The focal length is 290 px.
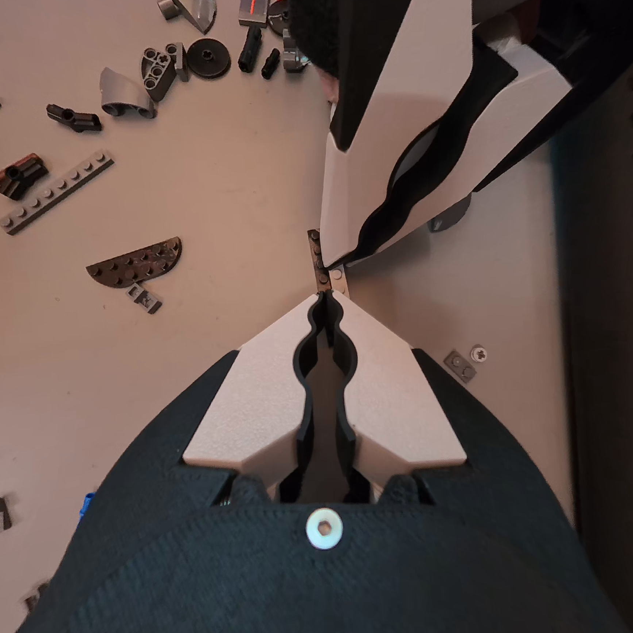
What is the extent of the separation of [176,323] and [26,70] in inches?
6.54

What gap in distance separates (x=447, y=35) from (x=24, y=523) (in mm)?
246

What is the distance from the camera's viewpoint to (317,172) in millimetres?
169

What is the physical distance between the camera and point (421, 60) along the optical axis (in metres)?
0.08

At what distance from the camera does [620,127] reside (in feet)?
0.50

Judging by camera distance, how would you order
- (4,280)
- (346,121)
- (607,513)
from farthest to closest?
(4,280) > (607,513) > (346,121)

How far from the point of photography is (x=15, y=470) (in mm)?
143

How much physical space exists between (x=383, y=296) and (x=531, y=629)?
0.438 ft

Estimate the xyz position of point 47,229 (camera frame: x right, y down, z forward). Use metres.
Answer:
(-0.141, -0.045, 0.161)

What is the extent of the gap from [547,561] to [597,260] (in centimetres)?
16.3

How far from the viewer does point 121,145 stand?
0.17 m

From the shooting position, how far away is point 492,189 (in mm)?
169

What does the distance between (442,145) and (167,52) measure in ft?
0.54

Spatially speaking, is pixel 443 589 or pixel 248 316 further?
pixel 248 316

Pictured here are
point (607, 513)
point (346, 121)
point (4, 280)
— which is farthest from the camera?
point (4, 280)

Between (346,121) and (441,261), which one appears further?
(441,261)

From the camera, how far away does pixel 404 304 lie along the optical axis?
159 millimetres

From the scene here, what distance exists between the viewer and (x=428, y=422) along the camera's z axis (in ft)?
0.23

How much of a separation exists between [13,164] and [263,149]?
128 millimetres

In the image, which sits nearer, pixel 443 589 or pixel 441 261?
pixel 443 589

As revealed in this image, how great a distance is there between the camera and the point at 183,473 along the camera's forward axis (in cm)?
6.1

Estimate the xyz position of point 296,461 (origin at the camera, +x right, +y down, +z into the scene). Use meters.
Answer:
(-0.005, 0.036, 0.072)

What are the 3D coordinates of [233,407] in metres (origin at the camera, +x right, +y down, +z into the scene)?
(-0.021, 0.024, 0.076)
